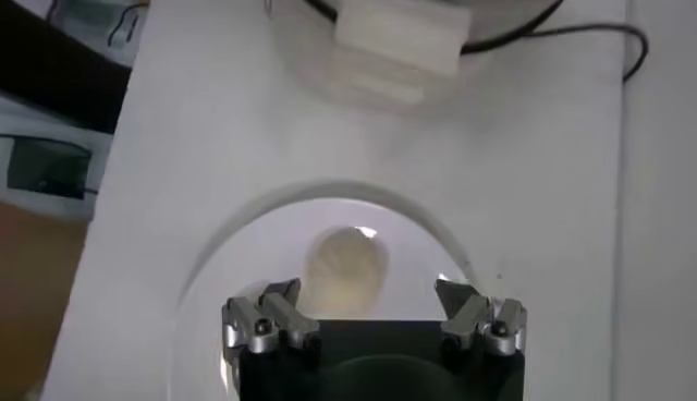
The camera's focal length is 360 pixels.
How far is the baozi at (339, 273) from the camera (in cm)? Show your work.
Real size ~ 8.3 cm
Opposite edges: (307, 266), (383, 283)
Apparent size = sqrt((383 - 307)**2 + (283 - 266)**2) = 78 px
Depth = focal length * real size / apparent size = 360 * 8.3 / 78 = 38.3 cm
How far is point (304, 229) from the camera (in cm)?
37.8
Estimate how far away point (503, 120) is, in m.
0.444
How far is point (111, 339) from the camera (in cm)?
34.7
